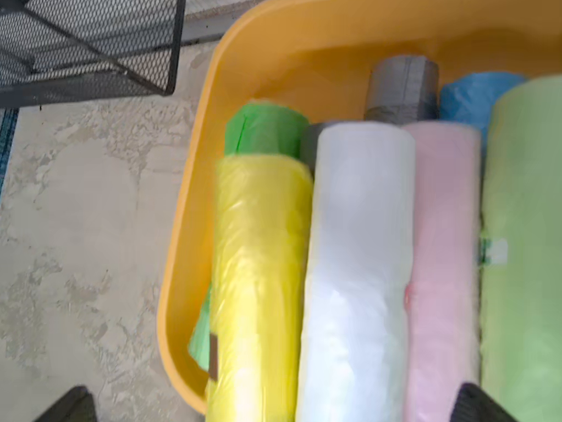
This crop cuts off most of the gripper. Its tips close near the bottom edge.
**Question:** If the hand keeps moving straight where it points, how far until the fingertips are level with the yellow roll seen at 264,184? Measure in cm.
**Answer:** Something like 9.4 cm.

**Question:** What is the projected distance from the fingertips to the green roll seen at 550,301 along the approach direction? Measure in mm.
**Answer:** About 45 mm, forward only.

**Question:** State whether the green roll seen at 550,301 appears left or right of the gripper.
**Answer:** Right!

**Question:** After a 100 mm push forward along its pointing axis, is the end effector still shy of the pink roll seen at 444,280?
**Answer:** No

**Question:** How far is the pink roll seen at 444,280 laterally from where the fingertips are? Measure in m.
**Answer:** Just about 0.074 m to the right.

